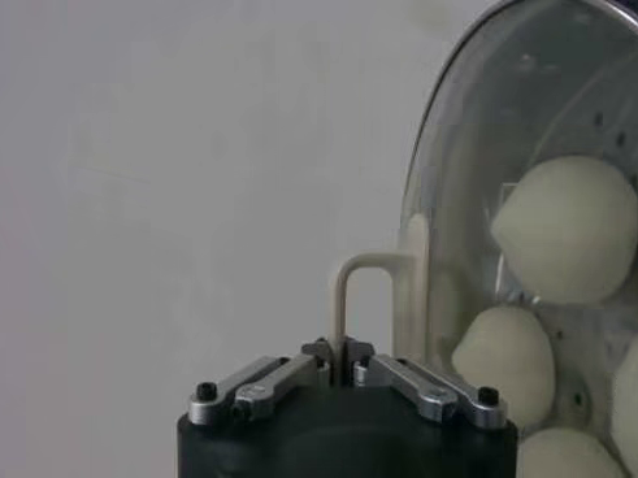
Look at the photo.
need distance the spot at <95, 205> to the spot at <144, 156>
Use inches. 3.3 inches
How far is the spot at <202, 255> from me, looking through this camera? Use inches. 20.5 inches
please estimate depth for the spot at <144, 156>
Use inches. 20.6 inches
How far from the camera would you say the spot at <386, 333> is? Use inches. 20.6 inches
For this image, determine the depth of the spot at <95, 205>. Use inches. 20.4 inches
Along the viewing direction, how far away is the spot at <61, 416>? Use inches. 19.9 inches
